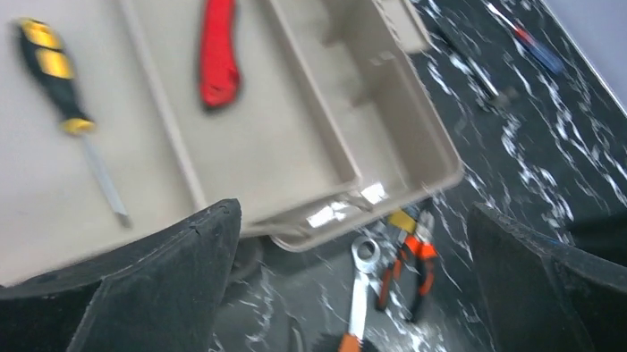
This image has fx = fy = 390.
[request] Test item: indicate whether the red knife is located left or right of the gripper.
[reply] Left for the red knife.
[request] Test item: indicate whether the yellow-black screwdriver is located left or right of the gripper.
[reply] Left for the yellow-black screwdriver.
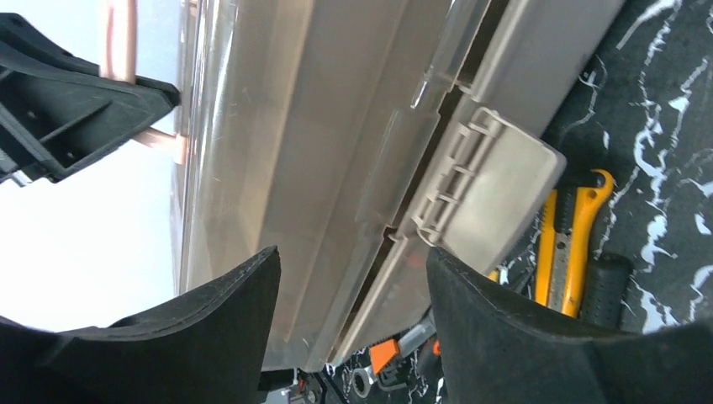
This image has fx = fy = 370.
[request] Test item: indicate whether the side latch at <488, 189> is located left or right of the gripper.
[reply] Right for the side latch at <488, 189>.
